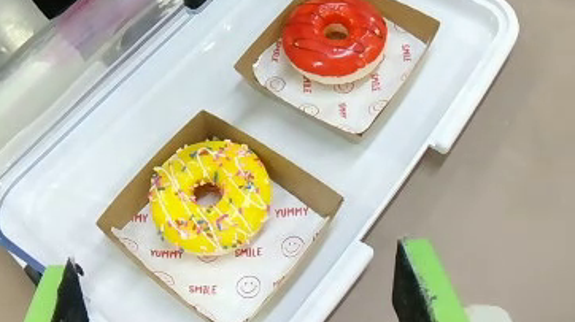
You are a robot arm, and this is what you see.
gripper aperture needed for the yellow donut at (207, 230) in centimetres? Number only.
9.1

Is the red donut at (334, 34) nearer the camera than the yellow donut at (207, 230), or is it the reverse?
yellow donut

